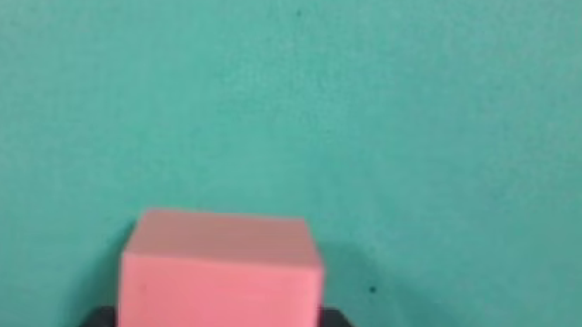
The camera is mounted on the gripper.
Q: Under 30 mm from my fingertips to the cube block?
A: yep
